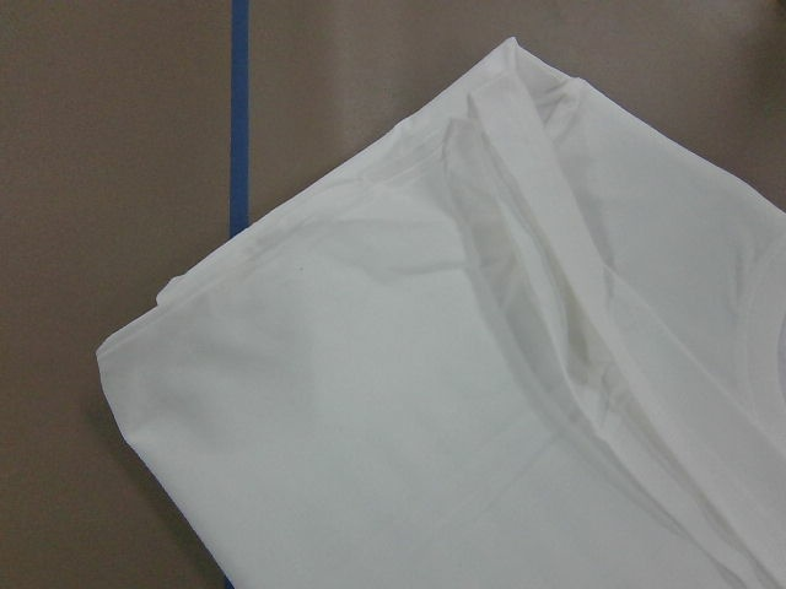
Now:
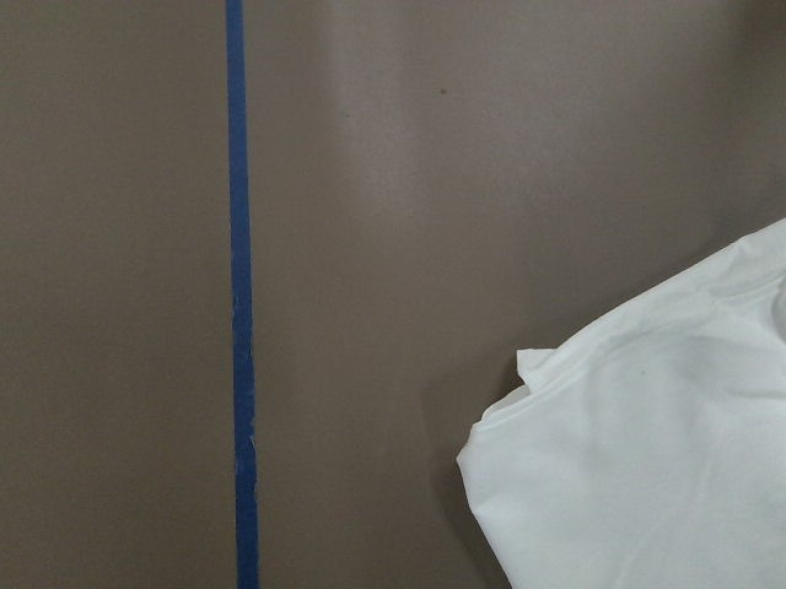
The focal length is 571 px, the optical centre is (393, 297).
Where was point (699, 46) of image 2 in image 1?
[710, 92]
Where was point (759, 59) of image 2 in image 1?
[772, 106]
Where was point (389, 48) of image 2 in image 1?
[394, 92]
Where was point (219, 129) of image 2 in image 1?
[220, 173]
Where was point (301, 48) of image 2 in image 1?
[305, 91]
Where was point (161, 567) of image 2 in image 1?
out of view
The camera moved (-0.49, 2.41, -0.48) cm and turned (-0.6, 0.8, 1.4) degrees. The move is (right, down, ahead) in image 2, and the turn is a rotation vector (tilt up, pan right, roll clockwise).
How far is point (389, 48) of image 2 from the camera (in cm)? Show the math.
In image 1: (394, 92)
Lens distortion: small
Corrected for the turn = (394, 92) rotated by (0.6, -0.8, -1.4) degrees = (381, 85)
Disparity in y = 85 - 48 = 37 px
Pixels from centre = 85 - 297 = -212 px
Depth = (focal length * move down - pixels from centre * move ahead) / disparity = (571 * 2.41 - (-212) * (-0.48)) / 37 = (1376.11 - 101.76) / 37 = 1274.35 / 37 = 34.4 cm
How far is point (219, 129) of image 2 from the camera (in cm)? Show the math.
In image 1: (220, 173)
Lens distortion: small
Corrected for the turn = (220, 173) rotated by (0.6, -0.8, -1.4) degrees = (208, 171)
Disparity in y = 171 - 129 = 42 px
Pixels from centre = 171 - 297 = -126 px
Depth = (focal length * move down - pixels from centre * move ahead) / disparity = (571 * 2.41 - (-126) * (-0.48)) / 42 = (1376.11 - 60.48) / 42 = 1315.63 / 42 = 31.3 cm
